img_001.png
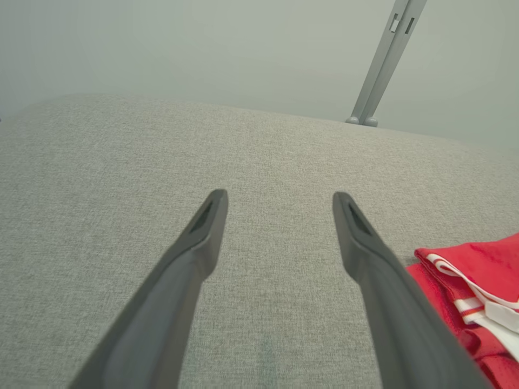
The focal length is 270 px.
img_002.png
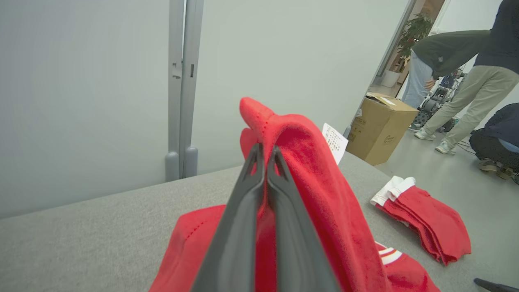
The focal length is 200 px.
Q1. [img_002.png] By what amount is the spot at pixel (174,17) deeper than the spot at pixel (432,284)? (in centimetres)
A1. 18.4 cm

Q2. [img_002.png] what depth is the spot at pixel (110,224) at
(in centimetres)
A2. 24.6 cm

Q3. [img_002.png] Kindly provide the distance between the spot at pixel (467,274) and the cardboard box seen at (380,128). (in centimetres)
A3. 89.0 cm

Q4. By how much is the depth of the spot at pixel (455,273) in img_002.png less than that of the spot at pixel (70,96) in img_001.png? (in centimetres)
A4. 8.1 cm

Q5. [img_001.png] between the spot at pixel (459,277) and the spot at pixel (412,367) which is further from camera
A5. the spot at pixel (459,277)

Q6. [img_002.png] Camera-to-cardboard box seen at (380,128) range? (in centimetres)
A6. 107.1 cm

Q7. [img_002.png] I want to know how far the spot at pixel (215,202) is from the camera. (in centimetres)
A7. 30.9 cm

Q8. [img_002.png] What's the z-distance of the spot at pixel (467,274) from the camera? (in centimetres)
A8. 30.0 cm

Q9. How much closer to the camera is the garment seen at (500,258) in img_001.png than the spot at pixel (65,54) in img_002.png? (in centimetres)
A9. 13.4 cm

